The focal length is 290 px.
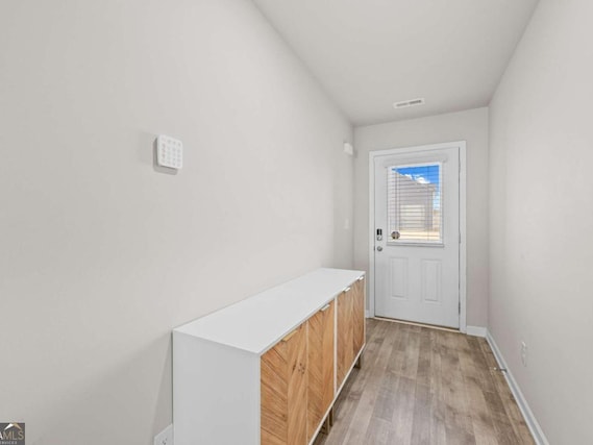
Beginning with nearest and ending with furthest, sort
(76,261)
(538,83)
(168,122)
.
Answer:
(76,261) → (168,122) → (538,83)

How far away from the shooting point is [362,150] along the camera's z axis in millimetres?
3922

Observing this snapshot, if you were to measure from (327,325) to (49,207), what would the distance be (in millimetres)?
1442

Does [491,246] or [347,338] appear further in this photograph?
[491,246]

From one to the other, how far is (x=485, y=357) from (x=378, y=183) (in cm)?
221

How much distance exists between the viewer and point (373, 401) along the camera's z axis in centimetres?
207

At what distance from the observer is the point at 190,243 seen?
4.39 feet

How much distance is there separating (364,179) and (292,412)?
3130 millimetres

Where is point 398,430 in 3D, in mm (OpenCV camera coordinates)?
(629, 1285, 1776)

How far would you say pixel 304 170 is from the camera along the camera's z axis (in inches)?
98.9

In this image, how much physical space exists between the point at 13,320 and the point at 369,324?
11.5ft

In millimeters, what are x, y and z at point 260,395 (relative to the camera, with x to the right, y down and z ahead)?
(-136, 643, 1062)

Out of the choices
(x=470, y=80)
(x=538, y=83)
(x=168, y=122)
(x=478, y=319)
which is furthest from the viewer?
(x=478, y=319)

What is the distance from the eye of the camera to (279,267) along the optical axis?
211 cm

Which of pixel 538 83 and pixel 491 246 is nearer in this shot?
pixel 538 83

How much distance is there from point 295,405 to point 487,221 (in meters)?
3.06

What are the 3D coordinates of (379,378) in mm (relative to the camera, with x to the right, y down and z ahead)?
(686, 1288, 2371)

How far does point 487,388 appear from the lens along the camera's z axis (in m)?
2.24

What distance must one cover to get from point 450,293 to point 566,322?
220 centimetres

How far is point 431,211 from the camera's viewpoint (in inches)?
139

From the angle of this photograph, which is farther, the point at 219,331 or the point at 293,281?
the point at 293,281

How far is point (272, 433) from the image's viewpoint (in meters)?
1.14

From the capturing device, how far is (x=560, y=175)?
4.80 feet
